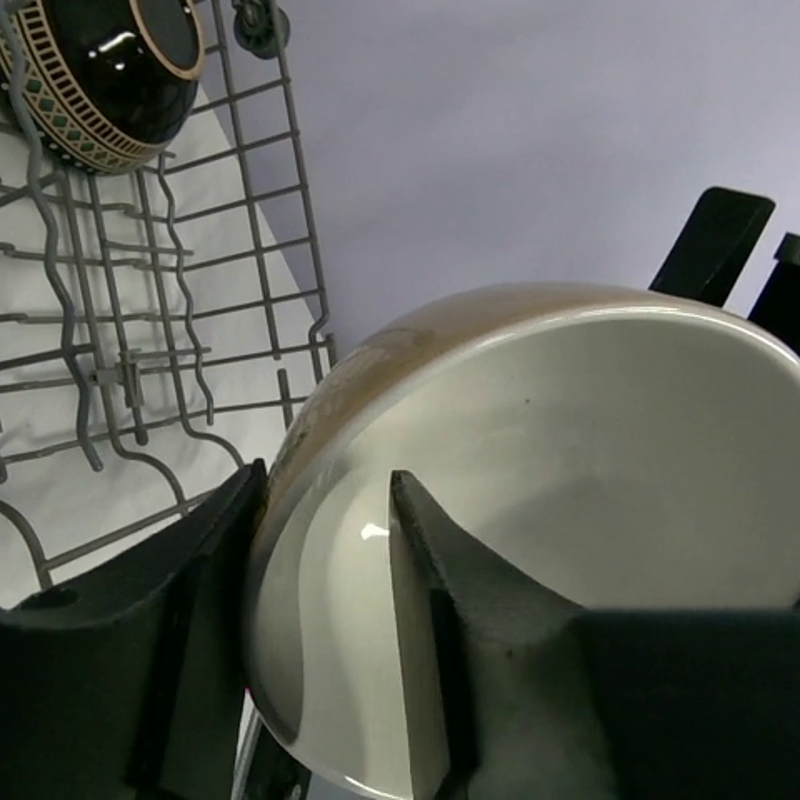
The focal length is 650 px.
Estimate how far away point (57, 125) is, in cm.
28.4
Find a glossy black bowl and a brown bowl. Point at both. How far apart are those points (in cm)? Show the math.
Glossy black bowl: at (99, 77), depth: about 27.6 cm
Brown bowl: at (574, 435), depth: about 16.2 cm
Gap across the image: about 22.0 cm
Depth gap = 27.6 - 16.2 = 11.4 cm
Total distance = sqrt(gap across the image^2 + depth gap^2) = sqrt(22.0^2 + 11.4^2) = 24.8 cm
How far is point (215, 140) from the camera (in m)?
0.442
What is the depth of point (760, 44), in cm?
39.9
